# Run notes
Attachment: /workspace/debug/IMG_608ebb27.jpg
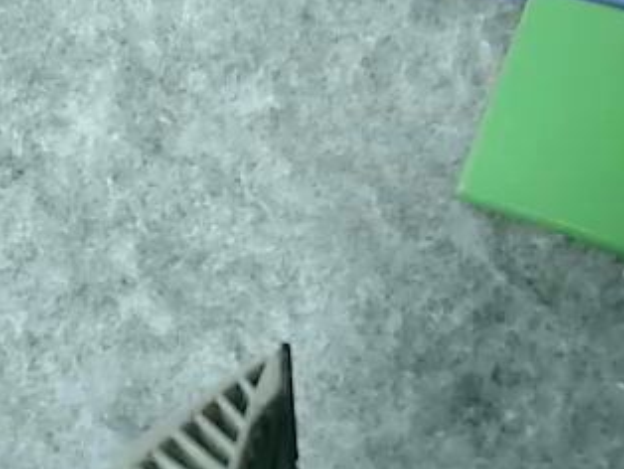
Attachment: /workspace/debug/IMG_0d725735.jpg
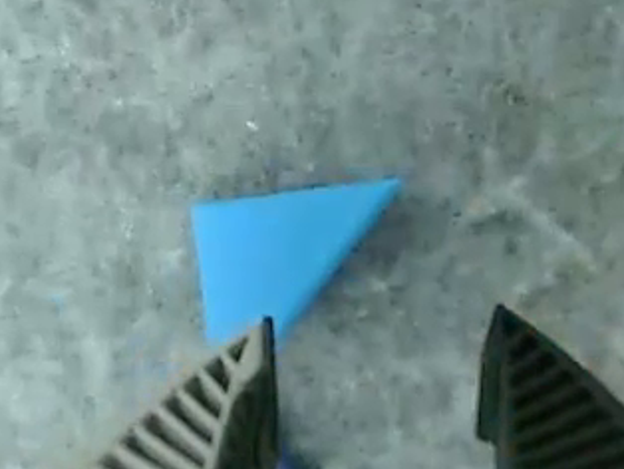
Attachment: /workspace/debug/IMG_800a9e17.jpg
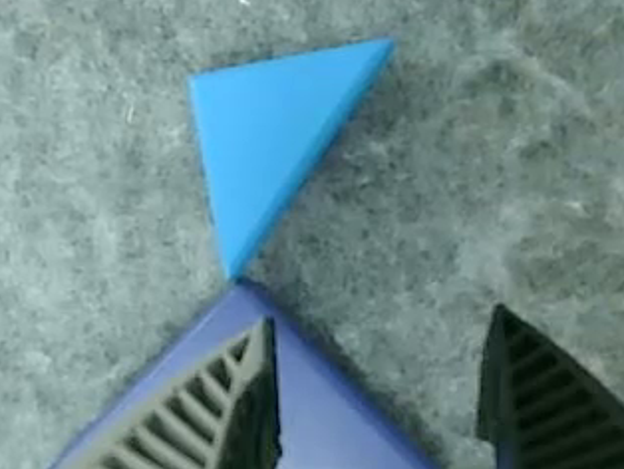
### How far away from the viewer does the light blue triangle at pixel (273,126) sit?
14.2 centimeters.

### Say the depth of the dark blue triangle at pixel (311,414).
14.8 centimeters.

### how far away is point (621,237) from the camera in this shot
15.2 centimeters.

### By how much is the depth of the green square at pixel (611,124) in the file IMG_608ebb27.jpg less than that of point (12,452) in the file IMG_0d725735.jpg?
3.1 centimeters.

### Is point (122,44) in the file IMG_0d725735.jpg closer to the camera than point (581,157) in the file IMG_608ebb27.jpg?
No.

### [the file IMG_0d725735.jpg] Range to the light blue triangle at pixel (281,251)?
14.0 centimeters.

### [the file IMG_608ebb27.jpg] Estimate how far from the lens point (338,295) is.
14.2 centimeters.

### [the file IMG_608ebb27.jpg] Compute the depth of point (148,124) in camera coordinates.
15.7 centimeters.

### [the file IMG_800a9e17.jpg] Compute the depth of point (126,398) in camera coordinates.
15.1 centimeters.

